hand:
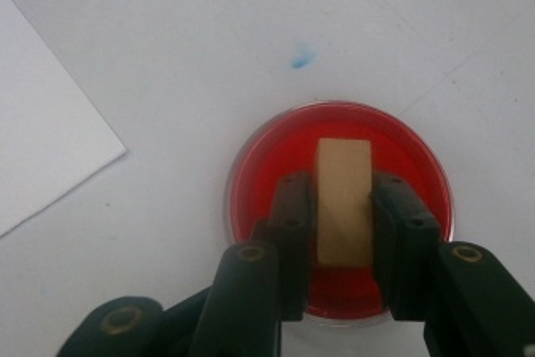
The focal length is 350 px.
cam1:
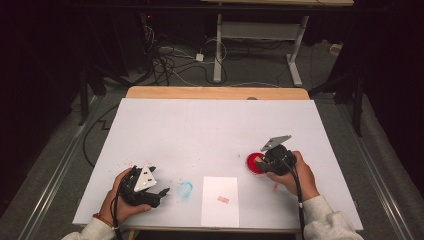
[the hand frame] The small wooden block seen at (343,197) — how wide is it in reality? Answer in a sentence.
The span of the small wooden block seen at (343,197) from edge to edge is 1.4 centimeters.

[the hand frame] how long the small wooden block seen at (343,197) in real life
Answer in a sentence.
At full length, the small wooden block seen at (343,197) measures close to 3.3 centimeters.

